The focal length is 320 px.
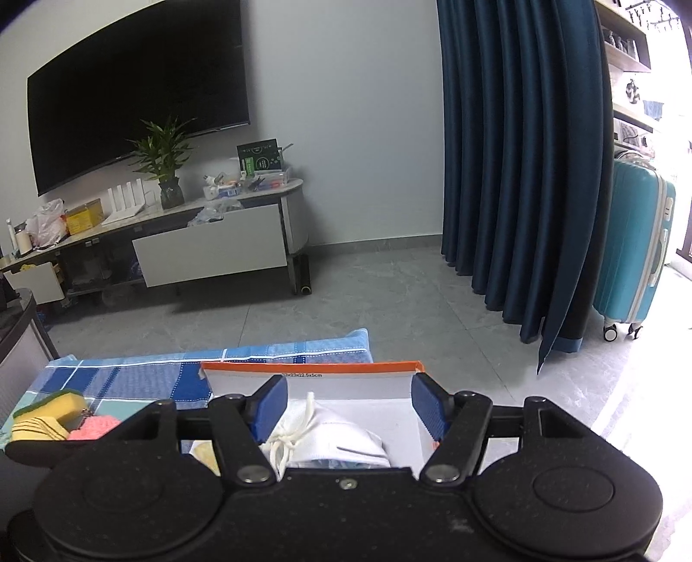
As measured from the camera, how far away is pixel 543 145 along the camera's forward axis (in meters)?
0.68

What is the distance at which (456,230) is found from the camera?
1.38 meters

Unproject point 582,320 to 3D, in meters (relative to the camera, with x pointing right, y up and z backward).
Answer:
(0.686, -0.049, -0.767)

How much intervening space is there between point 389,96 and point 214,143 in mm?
846

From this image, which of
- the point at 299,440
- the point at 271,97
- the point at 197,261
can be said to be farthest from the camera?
the point at 271,97

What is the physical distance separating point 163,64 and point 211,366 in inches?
59.77

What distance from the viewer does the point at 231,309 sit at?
1.29 metres

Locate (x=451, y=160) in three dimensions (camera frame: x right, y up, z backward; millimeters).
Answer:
(447, 624, -1262)

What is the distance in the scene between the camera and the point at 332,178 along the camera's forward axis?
147.0 cm

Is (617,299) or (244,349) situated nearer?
(244,349)

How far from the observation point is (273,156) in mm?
1296

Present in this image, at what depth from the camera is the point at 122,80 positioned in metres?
0.97

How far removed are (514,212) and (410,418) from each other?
89.1 centimetres

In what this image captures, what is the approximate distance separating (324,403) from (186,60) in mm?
1550

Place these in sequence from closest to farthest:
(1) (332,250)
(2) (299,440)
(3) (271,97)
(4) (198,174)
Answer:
(2) (299,440) < (3) (271,97) < (4) (198,174) < (1) (332,250)

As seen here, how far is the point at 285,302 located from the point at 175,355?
90.4 cm

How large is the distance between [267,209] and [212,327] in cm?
50.7

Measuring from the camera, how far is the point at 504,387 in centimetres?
80.5

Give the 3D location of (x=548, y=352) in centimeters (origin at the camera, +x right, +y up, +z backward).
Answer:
(55.4, -13.6, -76.8)

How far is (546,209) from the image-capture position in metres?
0.74

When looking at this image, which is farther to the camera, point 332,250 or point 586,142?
point 332,250

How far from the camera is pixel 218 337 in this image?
1126 mm

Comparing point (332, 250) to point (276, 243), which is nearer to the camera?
point (276, 243)
